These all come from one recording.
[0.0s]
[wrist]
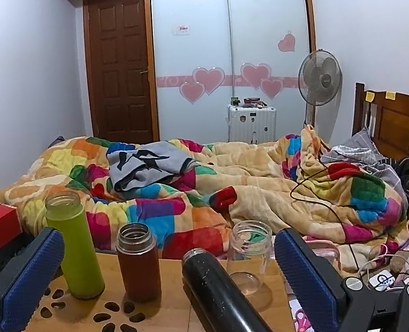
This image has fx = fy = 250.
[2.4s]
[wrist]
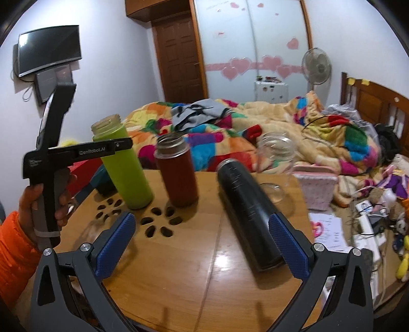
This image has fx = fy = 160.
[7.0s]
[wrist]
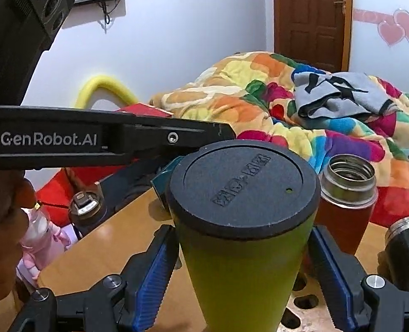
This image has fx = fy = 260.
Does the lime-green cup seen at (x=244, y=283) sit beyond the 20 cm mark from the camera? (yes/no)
no
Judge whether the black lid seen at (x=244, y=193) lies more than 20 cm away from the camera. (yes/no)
no
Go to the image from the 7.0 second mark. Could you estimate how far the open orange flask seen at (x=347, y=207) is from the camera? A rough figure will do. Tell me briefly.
18 cm, roughly.
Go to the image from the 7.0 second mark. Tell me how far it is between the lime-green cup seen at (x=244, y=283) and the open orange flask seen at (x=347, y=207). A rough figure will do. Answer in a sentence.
It's about 13 cm.
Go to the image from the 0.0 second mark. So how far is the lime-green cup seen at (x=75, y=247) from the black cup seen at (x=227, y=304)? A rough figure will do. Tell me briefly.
Looks like 23 cm.
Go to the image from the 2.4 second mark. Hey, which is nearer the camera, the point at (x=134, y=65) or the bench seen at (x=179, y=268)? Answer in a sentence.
The bench seen at (x=179, y=268) is nearer the lens.
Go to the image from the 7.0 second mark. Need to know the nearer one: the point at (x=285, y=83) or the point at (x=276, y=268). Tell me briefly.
Going with the point at (x=276, y=268).
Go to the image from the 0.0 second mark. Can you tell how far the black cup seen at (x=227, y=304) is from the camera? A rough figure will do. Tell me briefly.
29 cm.
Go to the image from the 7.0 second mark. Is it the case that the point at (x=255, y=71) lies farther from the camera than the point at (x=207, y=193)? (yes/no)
yes
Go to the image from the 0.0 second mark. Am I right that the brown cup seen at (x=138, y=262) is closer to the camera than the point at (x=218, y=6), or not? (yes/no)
yes
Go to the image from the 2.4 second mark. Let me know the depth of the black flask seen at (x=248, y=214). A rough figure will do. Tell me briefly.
About 19 cm.
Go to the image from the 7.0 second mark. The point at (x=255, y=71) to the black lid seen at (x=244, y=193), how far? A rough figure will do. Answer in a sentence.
I get 102 cm.
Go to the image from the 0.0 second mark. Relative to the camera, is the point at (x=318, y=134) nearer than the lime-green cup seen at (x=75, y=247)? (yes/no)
no
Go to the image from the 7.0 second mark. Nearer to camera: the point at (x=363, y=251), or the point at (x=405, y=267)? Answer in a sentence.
That's the point at (x=405, y=267).
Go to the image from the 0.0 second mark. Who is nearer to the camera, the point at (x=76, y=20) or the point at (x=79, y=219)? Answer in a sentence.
Pretty sure it's the point at (x=79, y=219).
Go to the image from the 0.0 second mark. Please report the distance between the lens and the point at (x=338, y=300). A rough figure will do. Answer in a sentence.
The point at (x=338, y=300) sits about 7 cm away.
